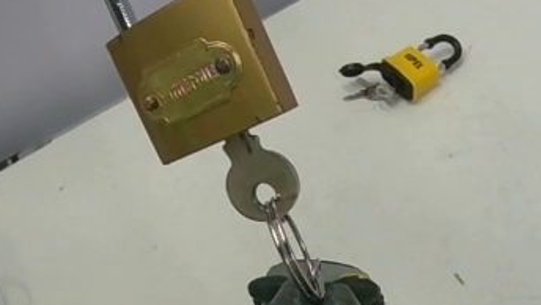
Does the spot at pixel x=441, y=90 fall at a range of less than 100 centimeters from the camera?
Yes
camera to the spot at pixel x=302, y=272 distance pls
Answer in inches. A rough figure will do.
5 inches
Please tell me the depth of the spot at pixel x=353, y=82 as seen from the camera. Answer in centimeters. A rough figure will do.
69 centimeters
